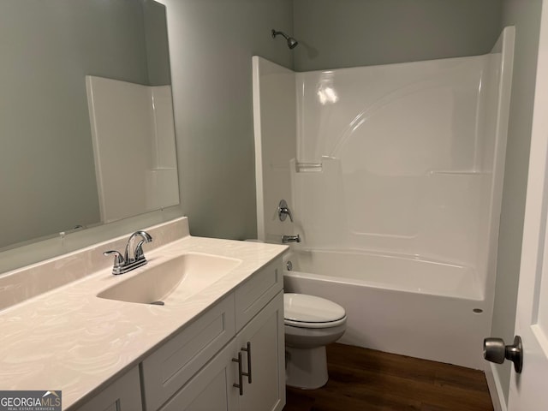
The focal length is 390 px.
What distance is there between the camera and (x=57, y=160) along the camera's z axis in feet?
4.33

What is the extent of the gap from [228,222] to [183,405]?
135 centimetres

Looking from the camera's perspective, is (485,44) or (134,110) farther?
(485,44)

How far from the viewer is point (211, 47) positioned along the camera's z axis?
84.0 inches

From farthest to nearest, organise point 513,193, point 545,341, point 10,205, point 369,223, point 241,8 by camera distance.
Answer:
point 369,223, point 241,8, point 513,193, point 10,205, point 545,341

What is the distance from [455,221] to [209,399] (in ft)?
7.71

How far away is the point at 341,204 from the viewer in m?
3.24

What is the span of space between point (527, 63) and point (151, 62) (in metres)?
1.65

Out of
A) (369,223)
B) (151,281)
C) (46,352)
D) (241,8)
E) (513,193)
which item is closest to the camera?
(46,352)

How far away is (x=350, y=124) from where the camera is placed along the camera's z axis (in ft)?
10.3

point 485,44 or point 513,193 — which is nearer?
point 513,193

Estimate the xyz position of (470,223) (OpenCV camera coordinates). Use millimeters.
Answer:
(1441, 129, 2855)

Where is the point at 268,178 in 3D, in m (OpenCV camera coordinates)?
(-0.04, -0.19, 2.75)

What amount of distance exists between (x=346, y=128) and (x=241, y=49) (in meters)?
1.14

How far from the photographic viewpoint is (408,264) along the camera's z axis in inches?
119

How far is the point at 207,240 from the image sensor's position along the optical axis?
1.89m

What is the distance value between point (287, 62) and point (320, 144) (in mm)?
706

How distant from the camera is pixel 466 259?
2.88m

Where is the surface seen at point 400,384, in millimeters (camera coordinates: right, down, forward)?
(693, 980, 2137)

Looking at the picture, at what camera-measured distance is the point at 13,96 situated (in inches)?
46.5

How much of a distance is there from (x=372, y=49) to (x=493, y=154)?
4.23ft

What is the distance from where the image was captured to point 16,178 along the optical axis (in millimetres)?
1198

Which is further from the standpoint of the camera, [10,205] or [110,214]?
[110,214]
